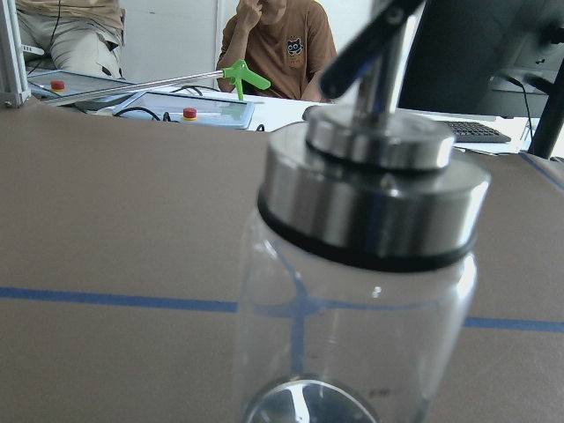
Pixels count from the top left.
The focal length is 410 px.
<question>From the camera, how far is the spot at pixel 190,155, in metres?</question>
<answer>roughly 0.517 metres</answer>
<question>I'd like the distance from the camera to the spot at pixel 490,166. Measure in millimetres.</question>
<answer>roughly 618 millimetres</answer>
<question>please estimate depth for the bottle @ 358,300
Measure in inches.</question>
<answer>roughly 5.4 inches</answer>
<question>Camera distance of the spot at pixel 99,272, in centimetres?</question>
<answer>roughly 29.9 centimetres</answer>
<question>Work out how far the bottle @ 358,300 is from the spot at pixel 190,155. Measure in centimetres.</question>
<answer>roughly 41.8 centimetres</answer>
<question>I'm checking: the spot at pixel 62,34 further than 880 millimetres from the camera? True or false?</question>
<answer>true</answer>
